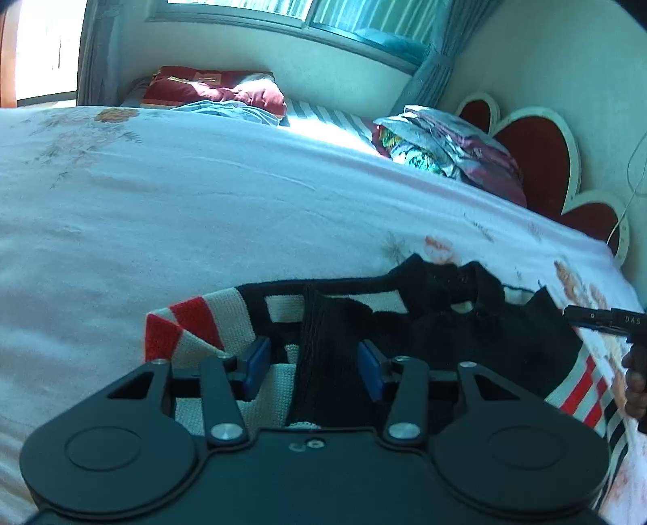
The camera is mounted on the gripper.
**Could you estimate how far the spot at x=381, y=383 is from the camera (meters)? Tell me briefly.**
The distance between the lens and the spot at x=381, y=383 is 0.101 meters.

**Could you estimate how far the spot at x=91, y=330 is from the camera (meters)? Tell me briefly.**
The distance between the lens and the spot at x=91, y=330 is 0.134 meters.

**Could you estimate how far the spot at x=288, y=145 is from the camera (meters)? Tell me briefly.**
The distance between the lens and the spot at x=288, y=145 is 0.354 meters.

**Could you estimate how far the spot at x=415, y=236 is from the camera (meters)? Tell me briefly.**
The distance between the lens and the spot at x=415, y=236 is 0.310 meters.

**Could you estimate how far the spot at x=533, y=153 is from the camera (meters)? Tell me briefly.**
The distance between the lens and the spot at x=533, y=153 is 1.175 meters.

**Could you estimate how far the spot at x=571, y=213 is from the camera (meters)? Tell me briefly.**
The distance between the lens and the spot at x=571, y=213 is 1.001 meters.

